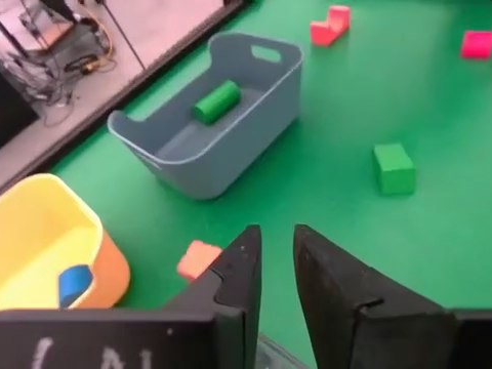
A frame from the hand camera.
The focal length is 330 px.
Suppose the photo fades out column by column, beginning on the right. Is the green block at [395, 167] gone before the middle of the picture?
yes
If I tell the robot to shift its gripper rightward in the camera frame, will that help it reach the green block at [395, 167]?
yes
